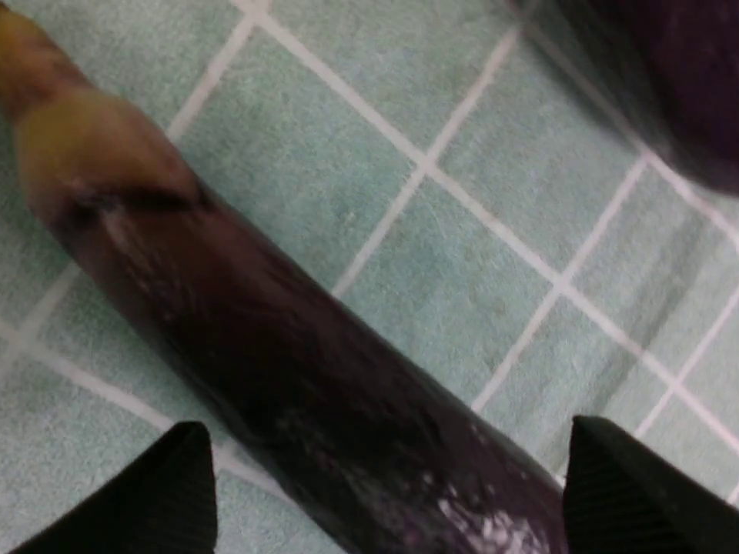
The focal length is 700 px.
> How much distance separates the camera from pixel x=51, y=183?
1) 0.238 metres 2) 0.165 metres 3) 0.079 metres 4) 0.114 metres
4) 0.114 metres
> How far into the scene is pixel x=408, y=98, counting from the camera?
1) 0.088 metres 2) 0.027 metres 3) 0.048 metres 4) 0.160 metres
4) 0.160 metres
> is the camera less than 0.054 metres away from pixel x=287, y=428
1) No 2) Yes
1) No
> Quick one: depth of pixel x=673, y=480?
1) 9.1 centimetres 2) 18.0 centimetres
1) 9.1 centimetres
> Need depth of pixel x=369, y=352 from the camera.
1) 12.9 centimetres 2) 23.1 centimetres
1) 12.9 centimetres
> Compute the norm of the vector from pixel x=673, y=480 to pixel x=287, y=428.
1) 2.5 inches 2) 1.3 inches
1) 2.5 inches
